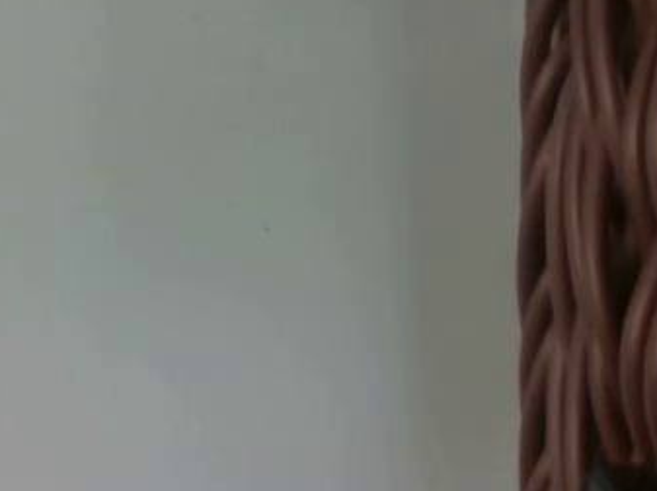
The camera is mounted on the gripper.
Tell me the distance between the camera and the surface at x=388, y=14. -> Approximately 32.4 centimeters.
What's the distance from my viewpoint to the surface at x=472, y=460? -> Approximately 34.2 centimeters.
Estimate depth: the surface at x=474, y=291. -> Approximately 34.1 centimeters.
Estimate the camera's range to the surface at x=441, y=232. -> Approximately 33.4 centimeters.
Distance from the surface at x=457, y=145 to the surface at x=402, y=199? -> Approximately 2.4 centimeters.
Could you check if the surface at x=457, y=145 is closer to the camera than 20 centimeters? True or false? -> False.
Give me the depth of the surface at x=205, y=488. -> Approximately 30.2 centimeters.
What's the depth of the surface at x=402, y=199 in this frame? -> Approximately 32.7 centimeters.
